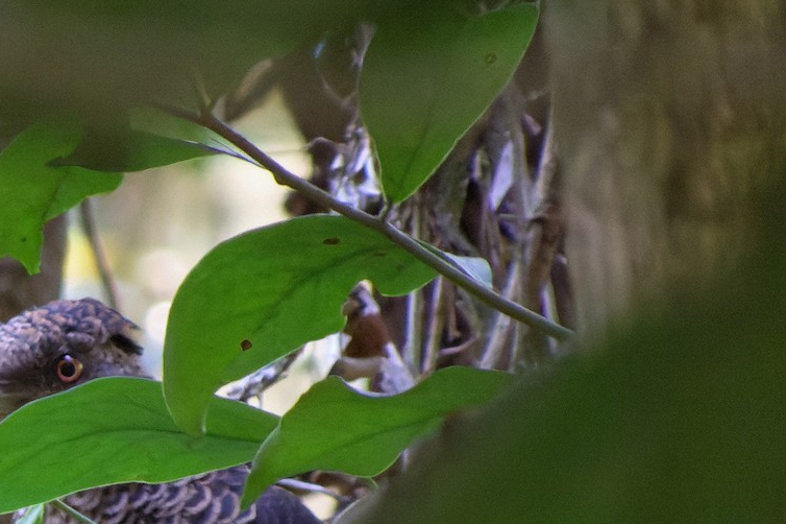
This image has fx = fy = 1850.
**Given 390 mm, is the green leaf at column 99, row 445 nearer the camera than that?
[1] Yes
[2] No**
2

**Depth reading at the thin branch at column 375, row 223?
[1] 1479 mm
[2] 690 mm**
2

**Please tell me the depth of the spot at pixel column 643, row 109 as seen from the camera.
[1] 579 mm
[2] 290 mm**
1

**Which is closer to the camera if you compare the spot at pixel column 590, row 220 and the spot at pixel column 121, row 47?
[1] the spot at pixel column 121, row 47
[2] the spot at pixel column 590, row 220**
1

**I want to know how far the thin branch at column 375, row 223 is from the green leaf at column 99, row 445.
[1] 221 mm
[2] 142 mm**
2

**How far would I have to move to get from the spot at pixel column 109, row 43 to the spot at pixel column 643, row 109 in a straight line?
[1] 86 mm
[2] 180 mm**
2

**Depth to the spot at pixel column 109, row 43, please.
[1] 1579 mm
[2] 508 mm
[3] 896 mm
[4] 2784 mm**
2

